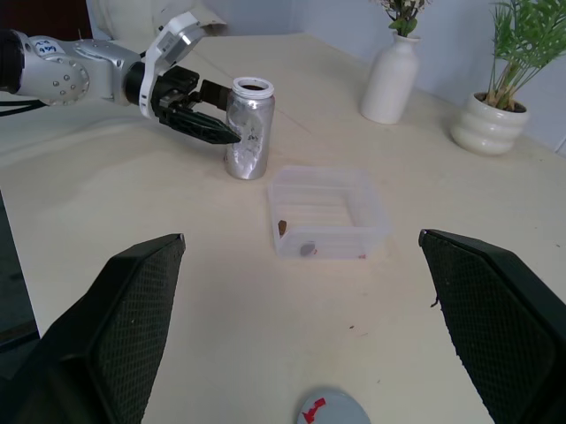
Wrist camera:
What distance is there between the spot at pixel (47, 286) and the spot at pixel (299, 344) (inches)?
Just about 8.4in.
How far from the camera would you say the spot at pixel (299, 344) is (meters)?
It's 0.274m away.
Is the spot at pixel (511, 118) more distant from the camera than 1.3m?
no
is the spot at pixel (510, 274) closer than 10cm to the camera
yes
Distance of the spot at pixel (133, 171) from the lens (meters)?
About 0.411m.
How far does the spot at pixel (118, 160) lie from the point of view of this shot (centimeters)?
42.3cm.
